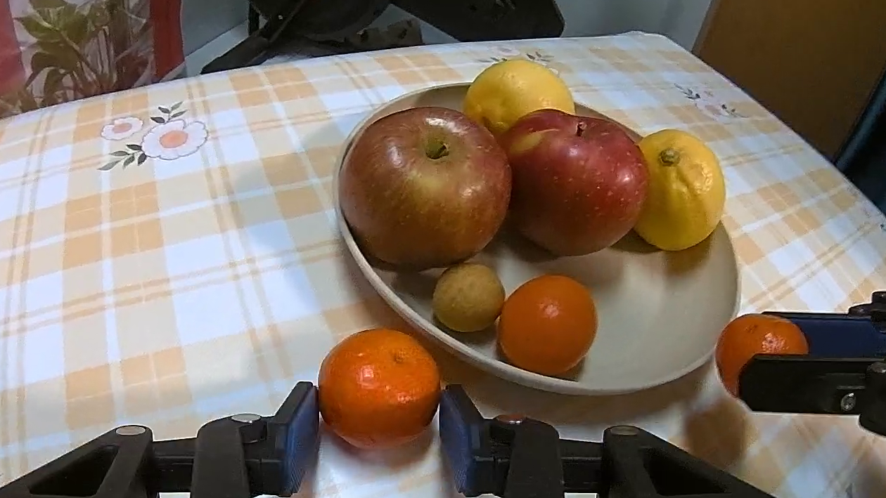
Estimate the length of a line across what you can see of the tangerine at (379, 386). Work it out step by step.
Real span ≈ 3.7 cm
Edge pixels: (371, 328), (389, 447)
Span in the image = sqrt((389 - 371)^2 + (447 - 328)^2) = 120 px
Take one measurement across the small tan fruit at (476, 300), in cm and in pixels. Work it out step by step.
Real span ≈ 2.5 cm
Edge pixels: (434, 286), (501, 309)
Span in the image = sqrt((501 - 434)^2 + (309 - 286)^2) = 71 px
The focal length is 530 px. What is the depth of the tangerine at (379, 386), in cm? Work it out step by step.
Depth = focal length * real span / span in the image = 530 * 3.7 / 120 = 16.3 cm
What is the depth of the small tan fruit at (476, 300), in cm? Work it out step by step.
Depth = focal length * real span / span in the image = 530 * 2.5 / 71 = 18.7 cm
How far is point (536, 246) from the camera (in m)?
0.235
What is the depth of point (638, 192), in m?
0.195
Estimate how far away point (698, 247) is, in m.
0.232
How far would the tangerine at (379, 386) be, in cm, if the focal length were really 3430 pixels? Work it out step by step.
Depth = focal length * real span / span in the image = 3430 * 3.7 / 120 = 105.8 cm
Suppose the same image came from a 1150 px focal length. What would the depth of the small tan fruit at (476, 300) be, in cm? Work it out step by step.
Depth = focal length * real span / span in the image = 1150 * 2.5 / 71 = 40.5 cm
